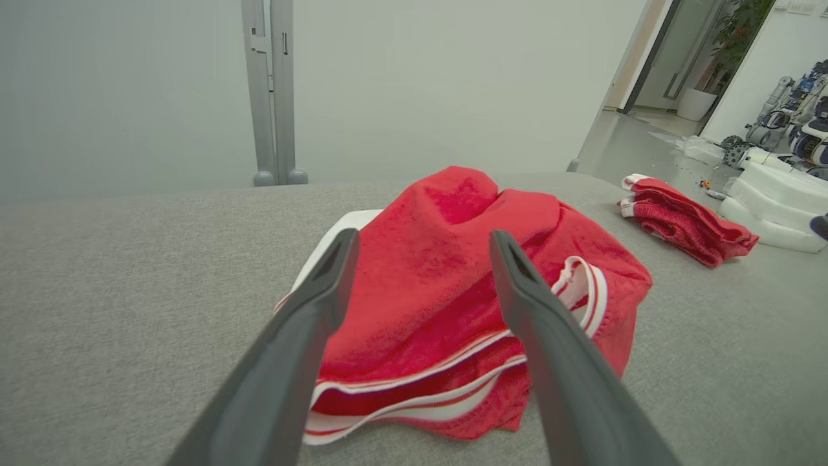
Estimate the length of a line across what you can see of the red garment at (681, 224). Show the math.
True size ≈ 5.7 cm
Edge pixels: (671, 244), (694, 202)
Size in pixels = √((694 - 671)² + (244 - 202)²) = 48 px
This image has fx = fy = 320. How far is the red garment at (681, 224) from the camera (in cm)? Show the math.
Distance = focal length · true size / size in pixels = 320 · 5.7 / 48 = 38.0 cm
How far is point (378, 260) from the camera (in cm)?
18.8
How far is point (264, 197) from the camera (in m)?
0.34
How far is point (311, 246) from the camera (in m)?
0.28
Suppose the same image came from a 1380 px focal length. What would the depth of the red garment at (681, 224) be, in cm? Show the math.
Distance = focal length · true size / size in pixels = 1380 · 5.7 / 48 = 163.9 cm
